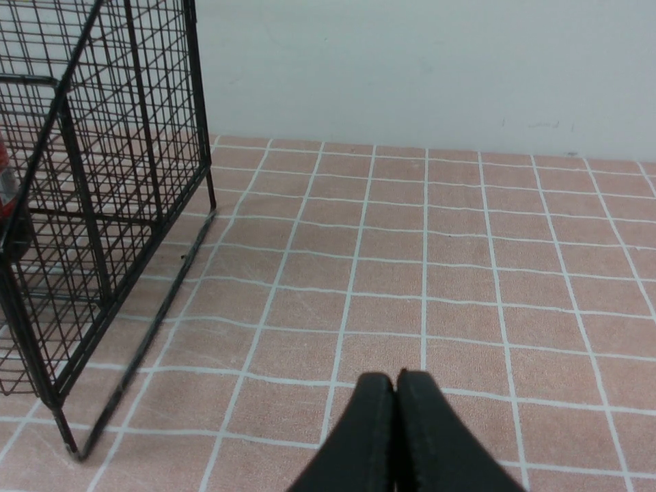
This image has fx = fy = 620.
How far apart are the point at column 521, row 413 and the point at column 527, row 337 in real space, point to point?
6.0 centimetres
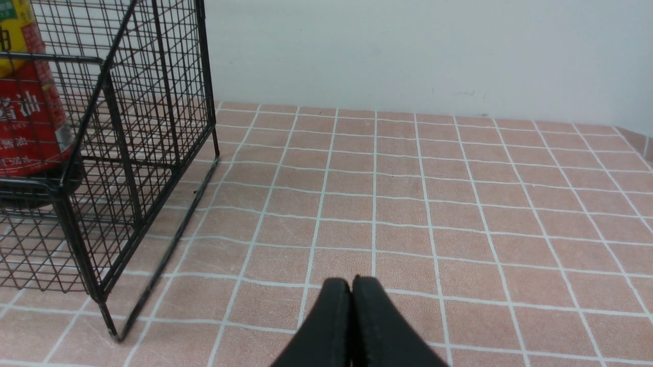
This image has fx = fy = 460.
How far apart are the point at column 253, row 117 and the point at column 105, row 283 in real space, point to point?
31.4 centimetres
